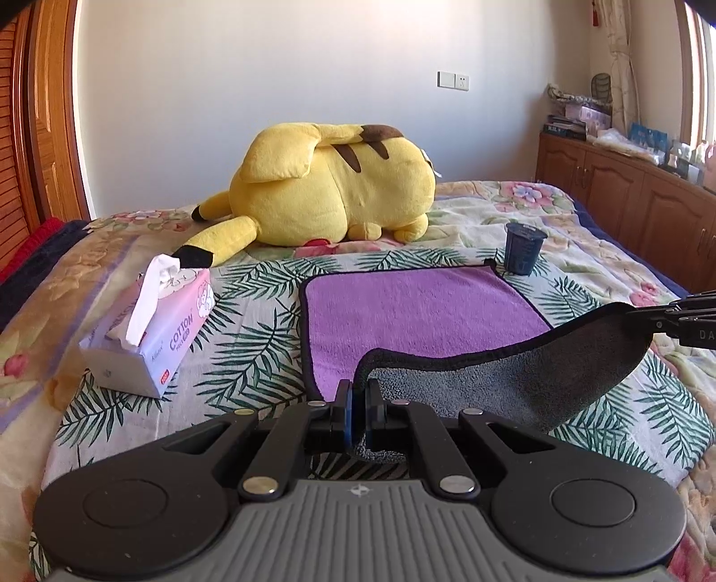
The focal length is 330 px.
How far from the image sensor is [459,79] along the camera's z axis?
1.294m

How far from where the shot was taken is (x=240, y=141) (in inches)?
51.74

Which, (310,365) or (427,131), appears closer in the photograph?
(310,365)

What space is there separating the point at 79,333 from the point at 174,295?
0.636 feet

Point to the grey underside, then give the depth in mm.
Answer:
[515, 381], 196 mm

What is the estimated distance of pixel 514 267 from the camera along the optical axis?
0.464 meters

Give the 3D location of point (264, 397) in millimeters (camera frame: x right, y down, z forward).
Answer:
(-79, 70, 256)

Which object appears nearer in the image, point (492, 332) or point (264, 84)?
point (492, 332)

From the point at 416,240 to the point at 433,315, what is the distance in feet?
0.978

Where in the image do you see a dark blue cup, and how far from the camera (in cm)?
(522, 249), 44.1 cm

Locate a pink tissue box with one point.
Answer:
[152, 331]

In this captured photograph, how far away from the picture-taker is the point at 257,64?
3.682 feet

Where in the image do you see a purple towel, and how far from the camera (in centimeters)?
(416, 309), 37.0 centimeters

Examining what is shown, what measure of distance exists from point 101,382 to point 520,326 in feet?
1.464

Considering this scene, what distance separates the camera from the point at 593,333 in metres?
0.205

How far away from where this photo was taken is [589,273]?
1.722ft

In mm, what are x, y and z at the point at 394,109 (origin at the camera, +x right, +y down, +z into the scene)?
(157, -943, 1355)

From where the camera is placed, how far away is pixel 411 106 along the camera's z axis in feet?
4.447

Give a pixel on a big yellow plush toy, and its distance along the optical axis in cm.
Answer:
[331,193], 53.7 cm

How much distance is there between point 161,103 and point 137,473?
168.5 cm

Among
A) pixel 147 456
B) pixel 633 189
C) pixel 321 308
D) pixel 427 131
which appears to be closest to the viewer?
pixel 147 456

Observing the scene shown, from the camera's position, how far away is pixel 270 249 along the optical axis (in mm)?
526
